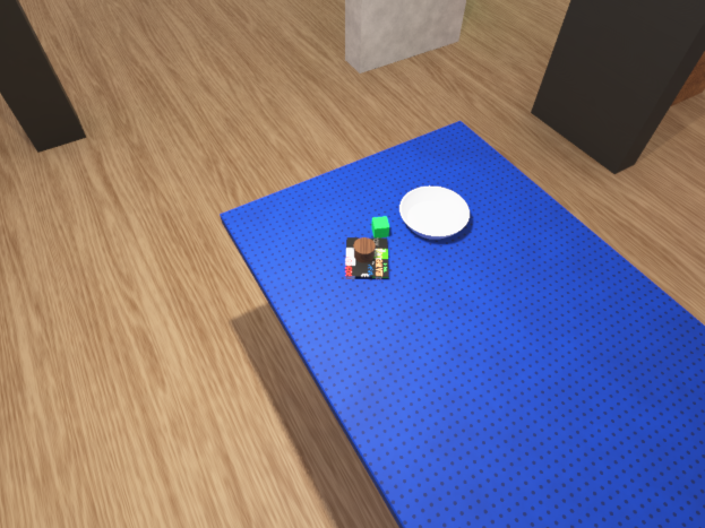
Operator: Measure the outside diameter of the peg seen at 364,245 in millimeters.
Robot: 37
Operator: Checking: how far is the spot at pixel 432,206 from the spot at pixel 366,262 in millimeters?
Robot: 195
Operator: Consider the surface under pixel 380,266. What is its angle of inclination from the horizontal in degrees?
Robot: 0
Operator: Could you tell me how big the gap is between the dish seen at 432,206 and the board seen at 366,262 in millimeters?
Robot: 43
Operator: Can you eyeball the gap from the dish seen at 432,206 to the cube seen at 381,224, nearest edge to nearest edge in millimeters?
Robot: 27
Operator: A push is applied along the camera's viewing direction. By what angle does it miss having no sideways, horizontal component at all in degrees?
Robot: 38
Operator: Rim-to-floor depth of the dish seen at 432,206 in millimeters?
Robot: 24
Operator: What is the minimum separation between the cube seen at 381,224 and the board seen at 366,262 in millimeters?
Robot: 6
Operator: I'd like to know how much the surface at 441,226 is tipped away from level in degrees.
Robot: 0
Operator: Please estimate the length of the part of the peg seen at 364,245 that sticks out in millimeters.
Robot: 25
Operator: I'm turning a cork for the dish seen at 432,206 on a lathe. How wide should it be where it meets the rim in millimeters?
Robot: 121
